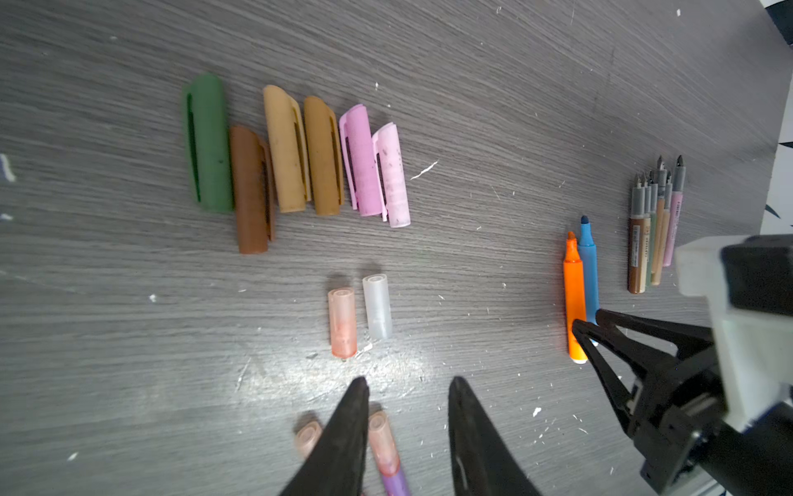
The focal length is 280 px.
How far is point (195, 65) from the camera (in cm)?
13.1
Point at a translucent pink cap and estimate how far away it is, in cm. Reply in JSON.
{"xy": [340, 296], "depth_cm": 16.4}
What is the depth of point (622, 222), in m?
0.298
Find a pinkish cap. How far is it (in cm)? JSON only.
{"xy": [384, 138], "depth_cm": 16.3}
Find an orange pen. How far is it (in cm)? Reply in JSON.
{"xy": [574, 265], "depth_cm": 24.9}
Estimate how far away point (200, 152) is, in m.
0.127
